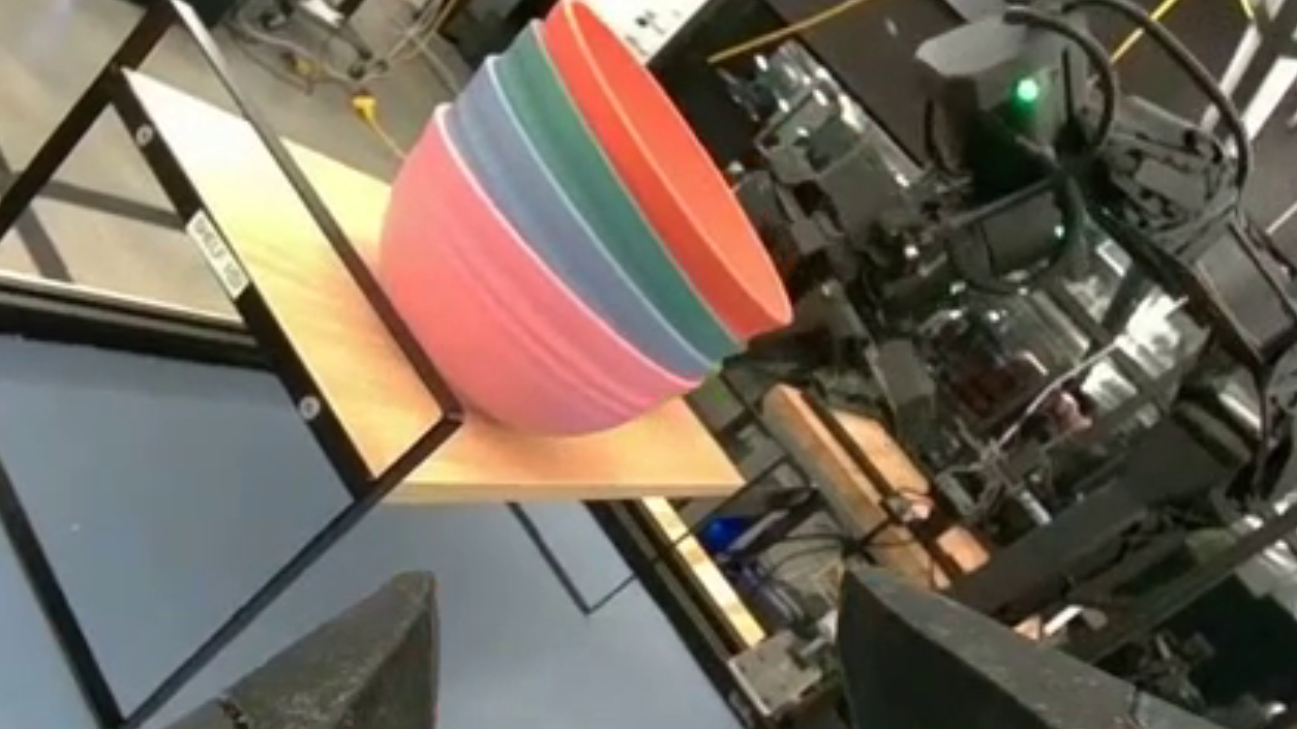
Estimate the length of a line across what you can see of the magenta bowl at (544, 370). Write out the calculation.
Actual size ≈ 11.9 cm
Opposite edges: (394, 187), (610, 427)
Size in the image = √((610 - 394)² + (427 - 187)²) = 323 px
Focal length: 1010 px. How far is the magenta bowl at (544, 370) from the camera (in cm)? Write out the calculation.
Distance from the camera = focal length · actual size / size in the image = 1010 · 11.9 / 323 = 37.2 cm
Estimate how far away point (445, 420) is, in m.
0.30
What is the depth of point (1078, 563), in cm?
69.6
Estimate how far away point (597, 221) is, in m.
0.33
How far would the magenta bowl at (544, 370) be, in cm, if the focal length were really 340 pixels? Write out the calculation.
Distance from the camera = focal length · actual size / size in the image = 340 · 11.9 / 323 = 12.5 cm
